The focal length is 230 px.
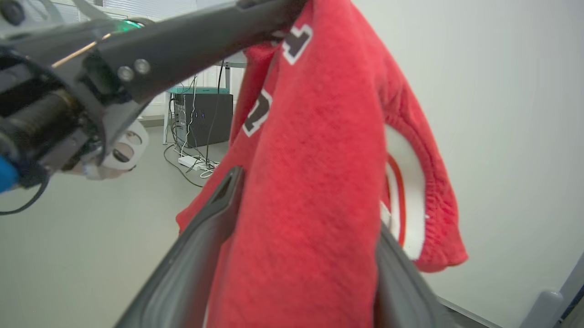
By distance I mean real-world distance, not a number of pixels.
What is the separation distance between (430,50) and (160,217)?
46.27 inches

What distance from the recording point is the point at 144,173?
1.409 meters

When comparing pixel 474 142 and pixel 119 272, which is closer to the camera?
pixel 474 142

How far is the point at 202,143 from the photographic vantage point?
1.964 meters

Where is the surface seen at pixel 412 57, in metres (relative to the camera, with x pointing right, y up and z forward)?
(0.316, 0.274, 0.567)

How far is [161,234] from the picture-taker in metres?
0.898

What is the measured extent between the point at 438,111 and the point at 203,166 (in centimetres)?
138.4

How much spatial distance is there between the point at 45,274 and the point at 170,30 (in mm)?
1058

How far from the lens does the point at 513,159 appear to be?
484mm

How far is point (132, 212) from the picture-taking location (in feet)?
3.350

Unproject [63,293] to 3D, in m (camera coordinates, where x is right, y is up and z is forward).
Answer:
(-0.683, -0.396, 0.625)

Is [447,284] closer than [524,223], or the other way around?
[524,223]

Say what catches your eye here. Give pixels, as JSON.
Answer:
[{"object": "cloth", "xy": [310, 159]}]

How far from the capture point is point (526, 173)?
0.474m

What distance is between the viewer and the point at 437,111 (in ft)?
1.830

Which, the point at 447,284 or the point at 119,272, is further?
the point at 119,272

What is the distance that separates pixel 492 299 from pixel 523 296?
7.1cm

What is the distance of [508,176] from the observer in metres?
0.495
